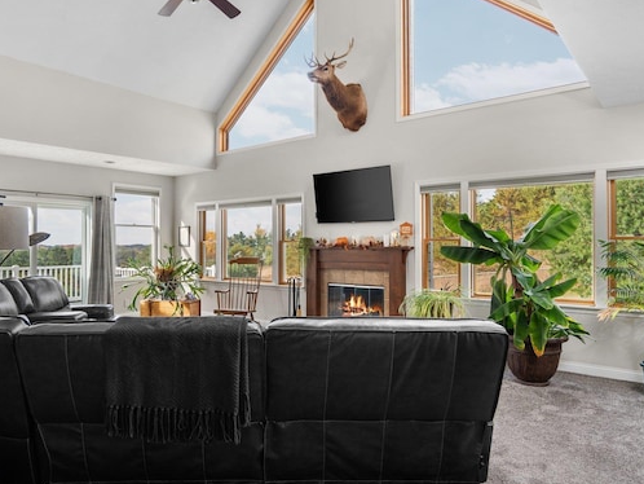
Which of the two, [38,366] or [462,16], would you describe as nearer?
[38,366]

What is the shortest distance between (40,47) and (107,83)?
1.04 metres

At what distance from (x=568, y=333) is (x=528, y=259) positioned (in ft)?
2.60

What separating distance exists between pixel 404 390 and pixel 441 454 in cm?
41

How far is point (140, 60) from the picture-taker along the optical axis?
6.70m

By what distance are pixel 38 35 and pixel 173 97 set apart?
7.22 ft

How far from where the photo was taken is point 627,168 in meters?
4.88

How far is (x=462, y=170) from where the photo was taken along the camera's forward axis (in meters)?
5.78

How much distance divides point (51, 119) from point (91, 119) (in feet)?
1.81

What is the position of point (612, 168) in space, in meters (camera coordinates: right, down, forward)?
(2.76, -0.70, 4.93)

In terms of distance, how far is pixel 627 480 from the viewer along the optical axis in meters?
2.78

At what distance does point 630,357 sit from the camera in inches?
192

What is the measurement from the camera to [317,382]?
7.46ft

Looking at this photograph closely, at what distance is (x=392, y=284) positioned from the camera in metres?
6.13

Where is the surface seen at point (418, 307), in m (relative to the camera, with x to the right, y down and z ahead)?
(1.01, 0.69, 5.30)

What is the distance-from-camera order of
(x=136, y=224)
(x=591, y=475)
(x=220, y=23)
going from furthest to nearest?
(x=136, y=224), (x=220, y=23), (x=591, y=475)

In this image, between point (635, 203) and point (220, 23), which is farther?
point (220, 23)

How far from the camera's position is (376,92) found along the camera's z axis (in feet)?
21.1

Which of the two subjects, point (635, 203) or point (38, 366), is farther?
point (635, 203)

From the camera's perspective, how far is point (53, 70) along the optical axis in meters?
6.14

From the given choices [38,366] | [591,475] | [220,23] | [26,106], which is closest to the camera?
[38,366]

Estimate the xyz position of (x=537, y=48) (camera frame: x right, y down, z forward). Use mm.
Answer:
(2258, -2040, 5391)

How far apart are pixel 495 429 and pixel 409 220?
3.06m
